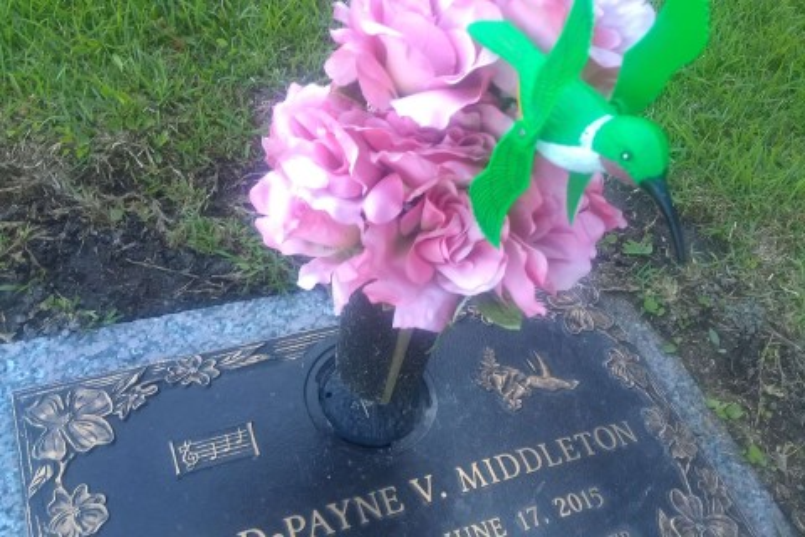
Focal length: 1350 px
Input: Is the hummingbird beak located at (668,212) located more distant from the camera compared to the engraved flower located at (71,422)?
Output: No
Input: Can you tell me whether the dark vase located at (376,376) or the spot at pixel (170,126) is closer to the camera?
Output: The dark vase located at (376,376)
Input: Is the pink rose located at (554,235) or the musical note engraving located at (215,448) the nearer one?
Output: The pink rose
